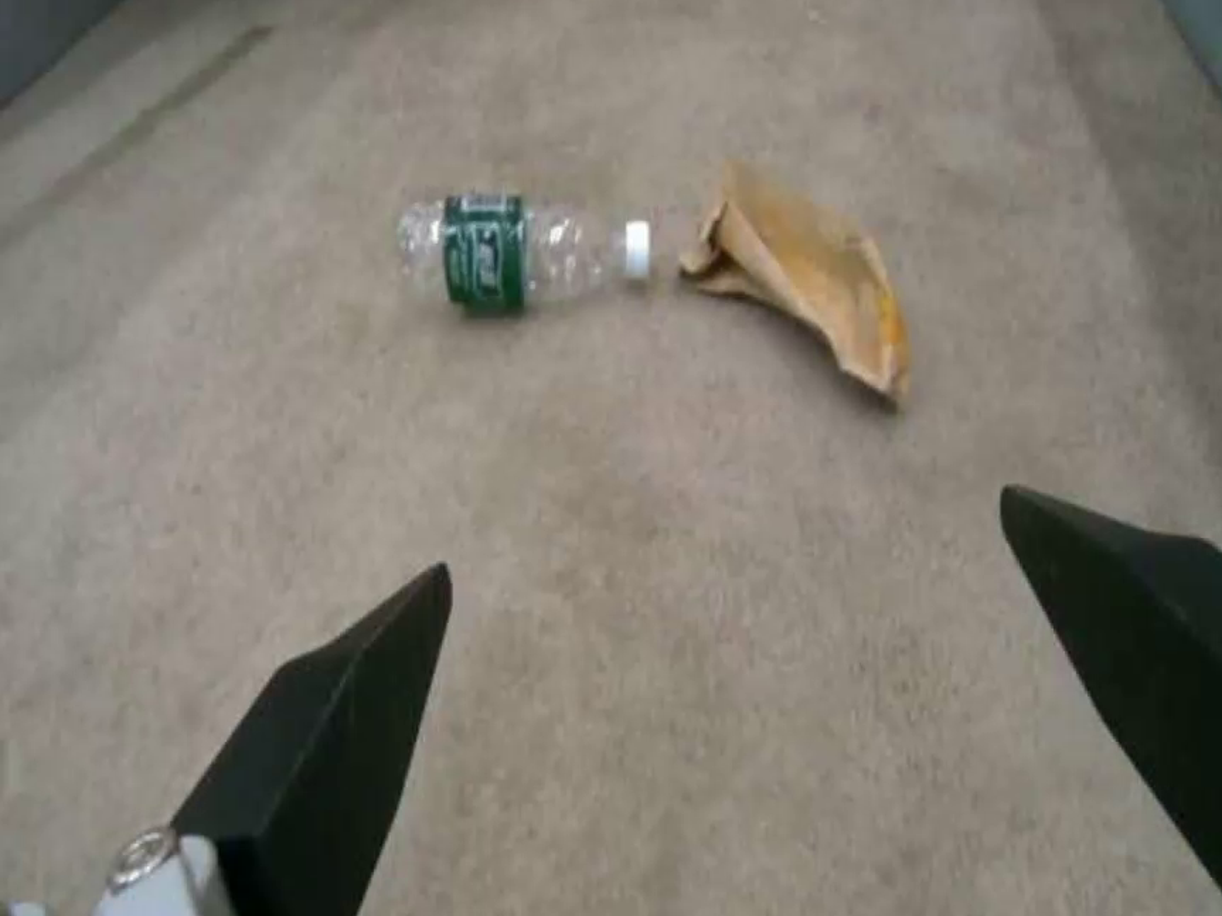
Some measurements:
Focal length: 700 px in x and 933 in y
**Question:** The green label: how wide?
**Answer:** 5.1 centimetres

